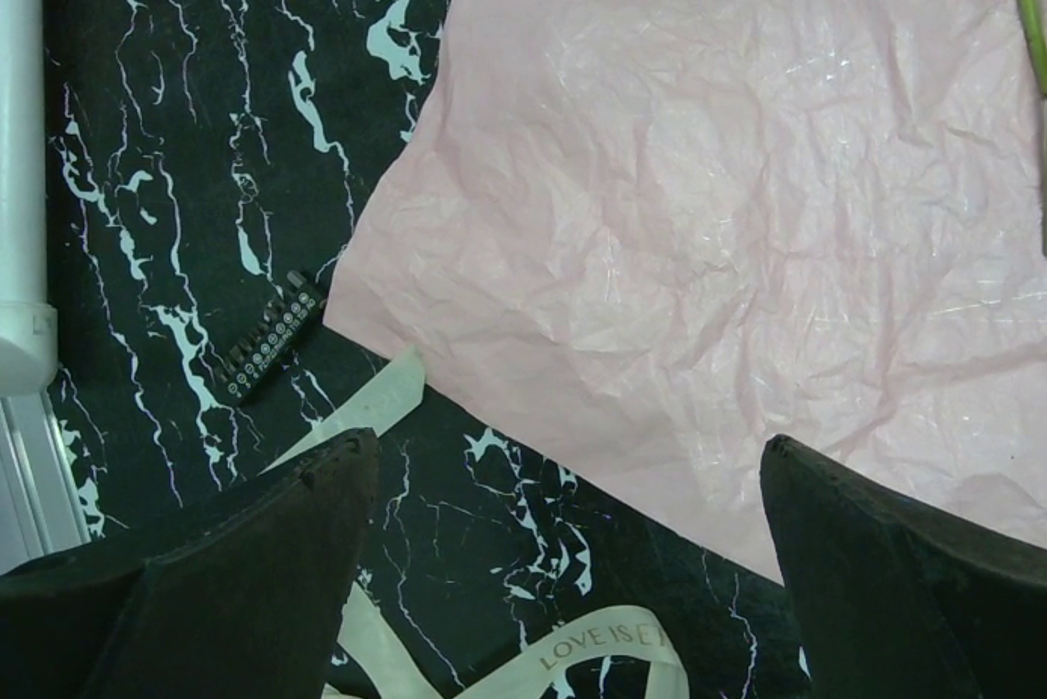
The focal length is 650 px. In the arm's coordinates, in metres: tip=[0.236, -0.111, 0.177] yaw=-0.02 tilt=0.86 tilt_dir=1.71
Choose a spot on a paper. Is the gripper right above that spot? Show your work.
Paper: at (693, 252)
Spot straight below the gripper: (630, 397)
Offset right in the image ≈ 0.028 m
Offset up in the image ≈ 0.066 m
Image right, in the arm's axes = (cos(yaw), sin(yaw)) = (cos(-0.02), sin(-0.02)) = (1.000, -0.020)
Image up, in the arm's axes = (-sin(yaw), cos(yaw)) = (0.020, 1.000)
Move = offset right × image right + offset up × image up = 0.028 × (1.000, -0.020) + 0.066 × (0.020, 1.000) = (0.029, 0.065) m
Goal = tip + move = (0.236, -0.111) + (0.029, 0.065) = (0.265, -0.046) m
Length of the move = √(0.029² + 0.065²) = 0.071 m
Lined up (within 0.02 m)? 0.071 ≥ 0.02, so no
